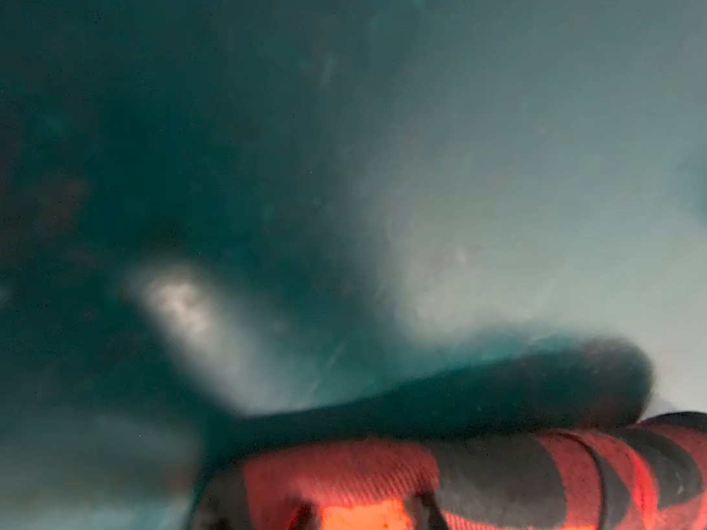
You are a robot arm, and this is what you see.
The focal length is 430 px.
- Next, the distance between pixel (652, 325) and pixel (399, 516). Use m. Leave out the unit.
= 0.115
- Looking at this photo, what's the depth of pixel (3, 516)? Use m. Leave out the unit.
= 0.065
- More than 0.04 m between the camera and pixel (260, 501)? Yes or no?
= Yes.
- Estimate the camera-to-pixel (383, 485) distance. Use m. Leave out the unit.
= 0.089
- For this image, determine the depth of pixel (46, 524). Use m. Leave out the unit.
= 0.070
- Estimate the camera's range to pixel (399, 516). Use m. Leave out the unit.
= 0.091
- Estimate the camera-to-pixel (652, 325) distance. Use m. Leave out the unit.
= 0.148
